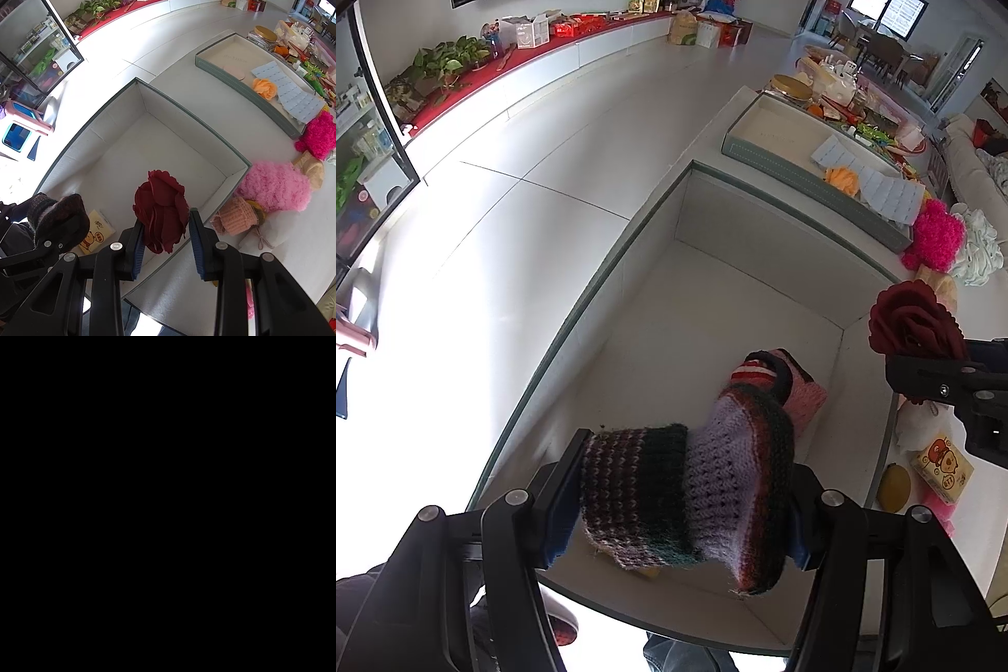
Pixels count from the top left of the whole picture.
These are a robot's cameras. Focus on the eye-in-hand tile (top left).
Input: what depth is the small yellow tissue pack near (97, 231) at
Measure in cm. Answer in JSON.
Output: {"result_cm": 23}
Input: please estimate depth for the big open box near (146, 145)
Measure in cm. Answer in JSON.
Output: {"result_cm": 28}
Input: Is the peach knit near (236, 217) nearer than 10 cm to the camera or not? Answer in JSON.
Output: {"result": false}
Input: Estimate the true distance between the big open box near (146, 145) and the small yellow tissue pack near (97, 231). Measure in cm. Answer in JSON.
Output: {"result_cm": 17}
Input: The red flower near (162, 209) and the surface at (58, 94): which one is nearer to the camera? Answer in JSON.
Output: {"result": "red flower near (162, 209)"}
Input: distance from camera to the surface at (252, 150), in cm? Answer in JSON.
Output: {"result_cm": 27}
